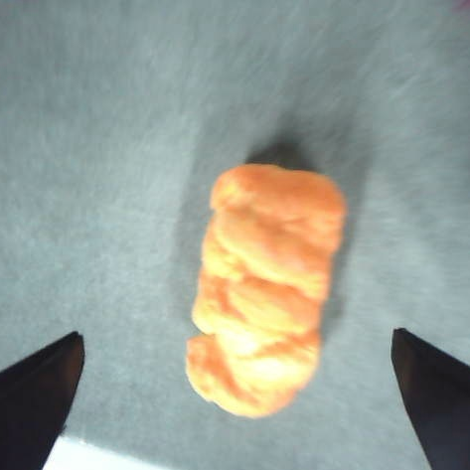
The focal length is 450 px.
Projected onto the approach axis, the distance from the fingertips to the bread at (264, 288) comes to 62 mm.
To grasp the bread at (264, 288), the jaws have to slide right.
